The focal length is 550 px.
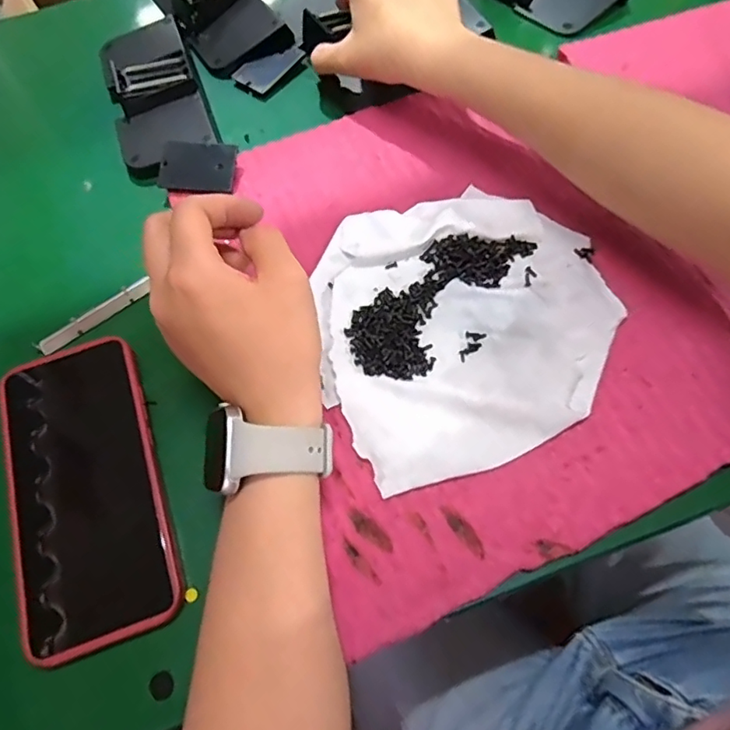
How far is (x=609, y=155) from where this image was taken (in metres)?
0.31

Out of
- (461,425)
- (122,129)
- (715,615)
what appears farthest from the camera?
(715,615)

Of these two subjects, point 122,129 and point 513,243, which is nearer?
point 513,243

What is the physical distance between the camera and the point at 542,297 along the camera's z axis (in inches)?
13.46

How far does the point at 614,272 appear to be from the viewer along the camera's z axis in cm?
35.4

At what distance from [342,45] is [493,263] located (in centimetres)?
19.6

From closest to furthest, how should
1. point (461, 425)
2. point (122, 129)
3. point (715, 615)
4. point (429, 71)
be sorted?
point (461, 425) < point (429, 71) < point (122, 129) < point (715, 615)

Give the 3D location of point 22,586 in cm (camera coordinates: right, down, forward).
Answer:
(-17.5, 11.3, 27.9)

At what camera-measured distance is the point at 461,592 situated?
0.935 feet

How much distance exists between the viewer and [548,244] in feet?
1.18

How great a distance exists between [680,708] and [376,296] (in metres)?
0.33

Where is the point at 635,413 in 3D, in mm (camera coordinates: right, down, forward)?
(148, 26, 319)

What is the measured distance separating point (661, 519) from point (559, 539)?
0.196 ft

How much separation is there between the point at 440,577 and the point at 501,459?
0.07 metres

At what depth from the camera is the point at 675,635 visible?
0.47 m

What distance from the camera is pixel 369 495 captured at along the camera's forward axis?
30.0cm

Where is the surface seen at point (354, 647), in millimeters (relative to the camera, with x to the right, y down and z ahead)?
(-6, 134, 274)

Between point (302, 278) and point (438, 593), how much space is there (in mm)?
169

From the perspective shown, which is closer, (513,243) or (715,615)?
(513,243)

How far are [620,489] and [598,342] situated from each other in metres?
0.08

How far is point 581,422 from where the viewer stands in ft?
1.03

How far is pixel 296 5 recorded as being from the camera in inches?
18.85

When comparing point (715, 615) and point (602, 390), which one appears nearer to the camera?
point (602, 390)
